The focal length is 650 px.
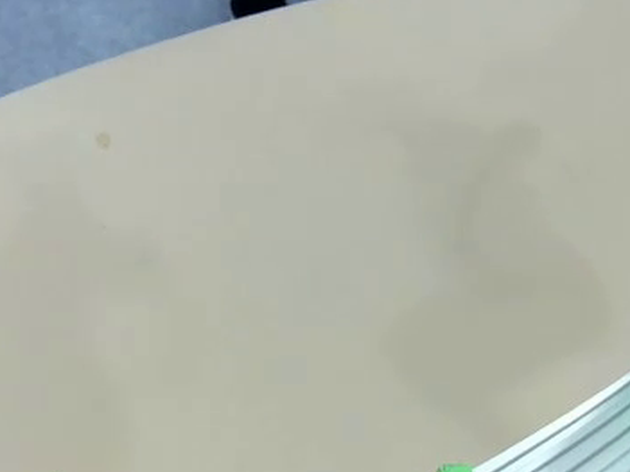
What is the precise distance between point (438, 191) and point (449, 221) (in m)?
0.039

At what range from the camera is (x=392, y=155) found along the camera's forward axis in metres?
0.771

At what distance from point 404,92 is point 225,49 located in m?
0.228

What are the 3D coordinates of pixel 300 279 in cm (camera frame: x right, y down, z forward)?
(-1.5, 4.6, 69.7)

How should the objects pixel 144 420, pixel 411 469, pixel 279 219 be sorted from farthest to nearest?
pixel 279 219 → pixel 411 469 → pixel 144 420

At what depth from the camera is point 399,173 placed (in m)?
0.765

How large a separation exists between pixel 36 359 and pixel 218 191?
266 mm

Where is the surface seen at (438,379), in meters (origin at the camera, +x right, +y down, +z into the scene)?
(0.137, 0.154, 0.693)

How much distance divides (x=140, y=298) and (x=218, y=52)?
1.044 ft

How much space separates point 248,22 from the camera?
2.605ft

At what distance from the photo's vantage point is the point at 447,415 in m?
0.683

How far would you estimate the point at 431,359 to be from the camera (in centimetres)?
69.9

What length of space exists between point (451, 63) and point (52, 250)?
1.813ft

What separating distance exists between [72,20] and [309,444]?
61.92 inches

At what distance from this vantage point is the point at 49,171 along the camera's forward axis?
677 millimetres

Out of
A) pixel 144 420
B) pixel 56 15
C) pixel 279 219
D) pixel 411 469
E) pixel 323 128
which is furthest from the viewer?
pixel 56 15

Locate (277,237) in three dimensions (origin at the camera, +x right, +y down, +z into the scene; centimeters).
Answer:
(-4.1, 0.2, 70.7)

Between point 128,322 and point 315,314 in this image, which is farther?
point 315,314

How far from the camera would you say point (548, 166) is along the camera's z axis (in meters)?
0.820

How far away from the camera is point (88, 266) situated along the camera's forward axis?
25.68 inches

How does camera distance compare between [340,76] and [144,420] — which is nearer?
[144,420]

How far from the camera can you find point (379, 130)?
779 millimetres

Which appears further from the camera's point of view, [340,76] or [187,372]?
[340,76]
